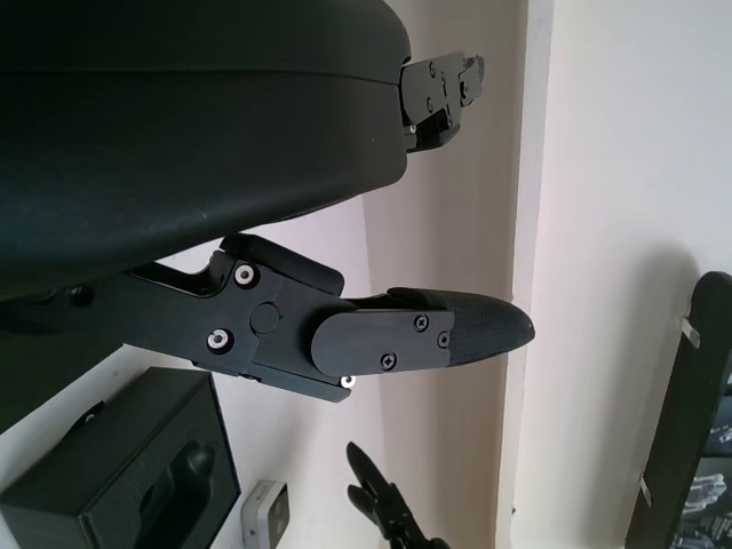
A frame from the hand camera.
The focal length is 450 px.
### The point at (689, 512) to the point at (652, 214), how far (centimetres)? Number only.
41.9

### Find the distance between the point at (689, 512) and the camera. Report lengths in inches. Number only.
23.7

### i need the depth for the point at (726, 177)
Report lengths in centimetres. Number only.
48.3

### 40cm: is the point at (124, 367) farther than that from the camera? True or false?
false

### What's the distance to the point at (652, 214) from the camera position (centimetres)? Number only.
50.7

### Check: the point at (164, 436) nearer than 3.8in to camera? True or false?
false

